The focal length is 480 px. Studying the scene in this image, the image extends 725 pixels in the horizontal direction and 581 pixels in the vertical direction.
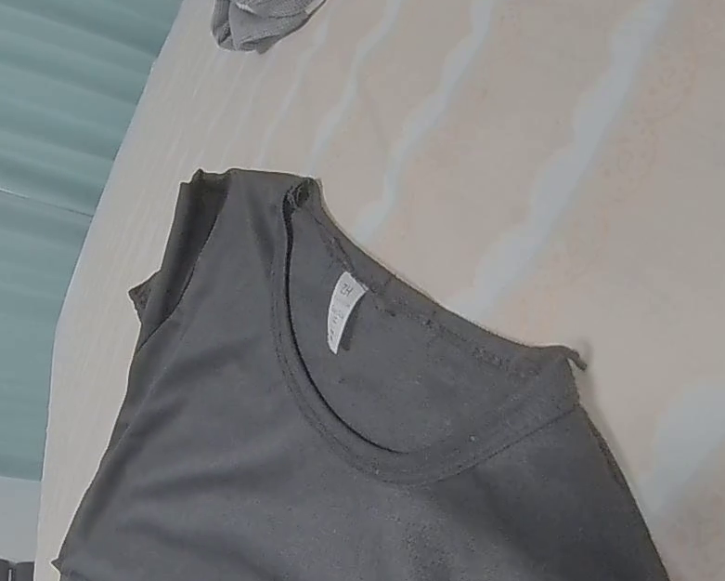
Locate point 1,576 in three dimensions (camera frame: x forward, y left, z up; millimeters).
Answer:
(1595, 1673, -1327)

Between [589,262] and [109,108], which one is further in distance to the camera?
[109,108]

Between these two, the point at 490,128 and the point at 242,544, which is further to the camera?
the point at 242,544

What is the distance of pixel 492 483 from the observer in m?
0.13

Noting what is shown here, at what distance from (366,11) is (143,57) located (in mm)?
1387

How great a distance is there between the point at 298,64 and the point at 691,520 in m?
0.35

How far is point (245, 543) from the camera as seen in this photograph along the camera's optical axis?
0.21m

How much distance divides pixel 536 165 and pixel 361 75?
0.14 metres

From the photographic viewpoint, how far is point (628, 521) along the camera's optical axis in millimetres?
101

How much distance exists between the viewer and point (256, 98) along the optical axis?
389 millimetres

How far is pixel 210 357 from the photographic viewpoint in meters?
0.30

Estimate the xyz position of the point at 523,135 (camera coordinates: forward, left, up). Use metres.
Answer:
(0.170, -0.058, 0.055)

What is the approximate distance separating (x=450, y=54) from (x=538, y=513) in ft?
0.62

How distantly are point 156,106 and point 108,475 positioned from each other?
2.404 feet

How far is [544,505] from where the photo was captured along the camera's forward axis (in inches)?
4.60

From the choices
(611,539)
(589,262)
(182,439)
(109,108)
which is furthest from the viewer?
(109,108)

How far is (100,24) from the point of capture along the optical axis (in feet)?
4.09

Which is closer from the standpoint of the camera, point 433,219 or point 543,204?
point 543,204

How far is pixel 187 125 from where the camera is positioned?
1.874ft

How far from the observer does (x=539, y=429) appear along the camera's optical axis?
0.416ft

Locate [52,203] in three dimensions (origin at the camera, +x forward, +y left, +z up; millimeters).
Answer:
(1464, 1065, 339)

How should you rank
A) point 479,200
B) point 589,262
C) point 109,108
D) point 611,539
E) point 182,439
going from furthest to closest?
point 109,108 → point 182,439 → point 479,200 → point 589,262 → point 611,539

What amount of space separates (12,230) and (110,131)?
0.52m
